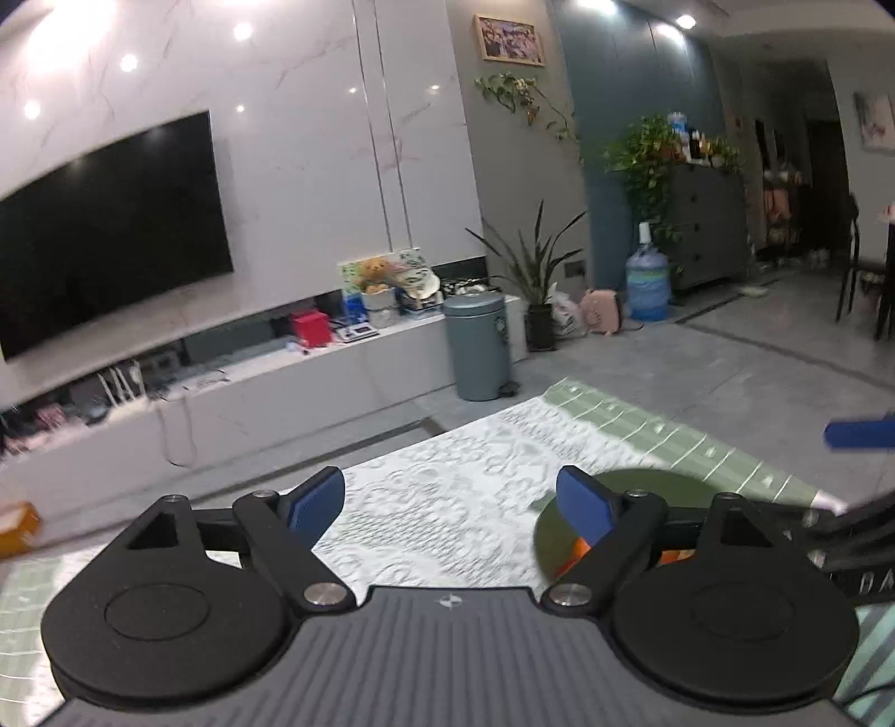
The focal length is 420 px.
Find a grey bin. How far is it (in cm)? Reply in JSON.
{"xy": [476, 319], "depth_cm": 158.2}
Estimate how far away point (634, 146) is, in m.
2.209
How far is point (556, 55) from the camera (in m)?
1.930
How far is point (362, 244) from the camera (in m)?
1.796
